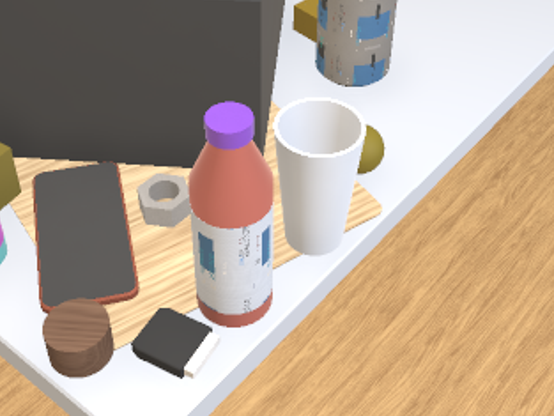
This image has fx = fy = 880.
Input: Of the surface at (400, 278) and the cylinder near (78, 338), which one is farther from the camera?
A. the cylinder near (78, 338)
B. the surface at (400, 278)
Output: B.
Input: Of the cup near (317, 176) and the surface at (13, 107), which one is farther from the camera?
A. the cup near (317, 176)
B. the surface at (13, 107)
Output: B.
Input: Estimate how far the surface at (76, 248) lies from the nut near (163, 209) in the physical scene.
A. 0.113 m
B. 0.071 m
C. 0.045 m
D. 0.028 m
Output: B.
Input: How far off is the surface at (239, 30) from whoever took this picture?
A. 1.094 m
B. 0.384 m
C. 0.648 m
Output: C.
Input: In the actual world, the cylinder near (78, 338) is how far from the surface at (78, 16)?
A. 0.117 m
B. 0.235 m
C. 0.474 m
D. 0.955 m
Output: B.
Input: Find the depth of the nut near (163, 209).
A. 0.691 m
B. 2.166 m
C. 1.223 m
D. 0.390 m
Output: A.
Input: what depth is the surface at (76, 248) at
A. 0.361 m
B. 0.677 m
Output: B.
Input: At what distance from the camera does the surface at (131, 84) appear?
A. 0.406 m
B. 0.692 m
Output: B.
